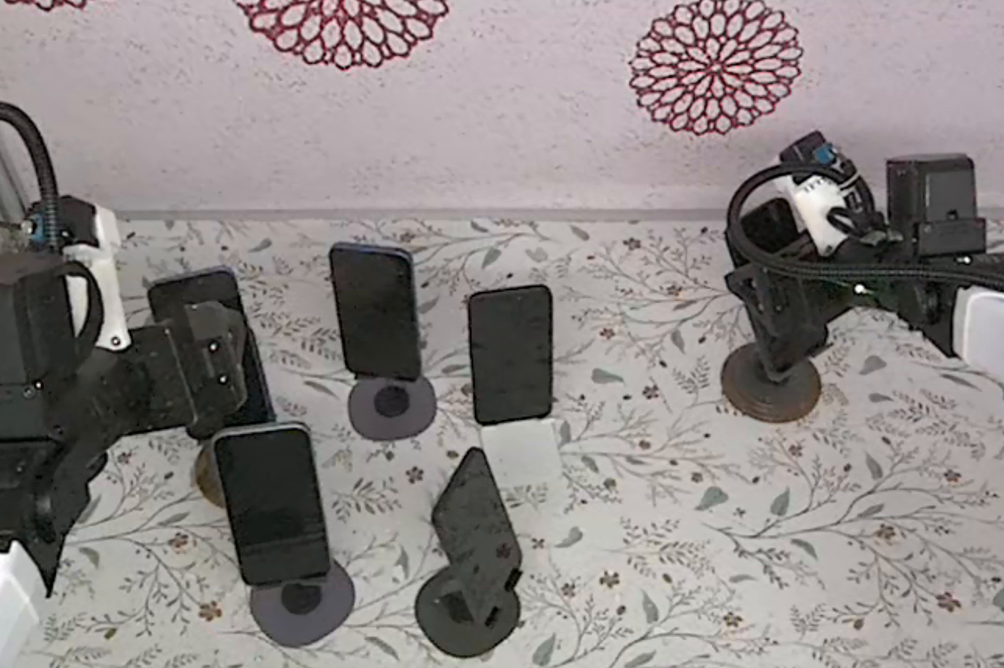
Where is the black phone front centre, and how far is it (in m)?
(484, 547), 1.026 m
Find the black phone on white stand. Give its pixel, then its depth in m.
(506, 317), 0.960 m
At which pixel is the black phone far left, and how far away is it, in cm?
(253, 389), 97.7 cm
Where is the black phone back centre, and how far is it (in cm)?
(378, 302), 97.9 cm
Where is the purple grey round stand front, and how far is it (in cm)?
(295, 614), 95.2 cm
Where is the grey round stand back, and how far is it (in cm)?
(389, 411), 108.4 cm
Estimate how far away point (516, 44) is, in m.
1.13
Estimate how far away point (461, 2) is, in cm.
109.2
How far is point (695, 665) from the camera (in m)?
0.93
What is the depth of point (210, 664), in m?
0.93
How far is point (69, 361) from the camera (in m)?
0.60
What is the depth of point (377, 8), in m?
1.09
